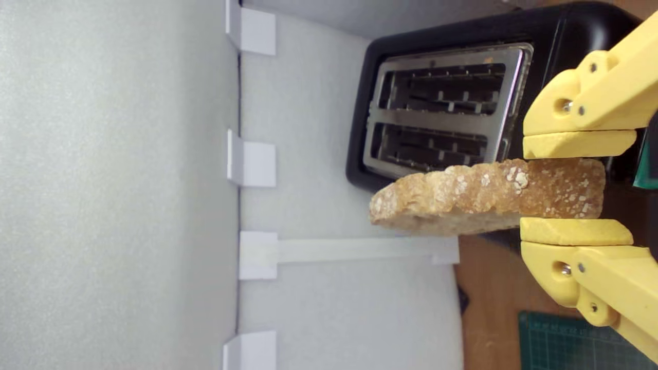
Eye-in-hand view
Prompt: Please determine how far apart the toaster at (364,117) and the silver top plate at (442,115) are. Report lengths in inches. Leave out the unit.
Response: 6.1

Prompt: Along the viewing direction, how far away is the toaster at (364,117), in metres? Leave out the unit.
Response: 0.600

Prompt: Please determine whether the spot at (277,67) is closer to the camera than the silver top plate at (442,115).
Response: No

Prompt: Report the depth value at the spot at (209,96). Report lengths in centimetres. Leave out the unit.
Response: 55.4

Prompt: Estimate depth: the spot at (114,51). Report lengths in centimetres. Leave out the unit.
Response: 43.2

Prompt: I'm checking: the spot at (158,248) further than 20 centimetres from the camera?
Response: Yes

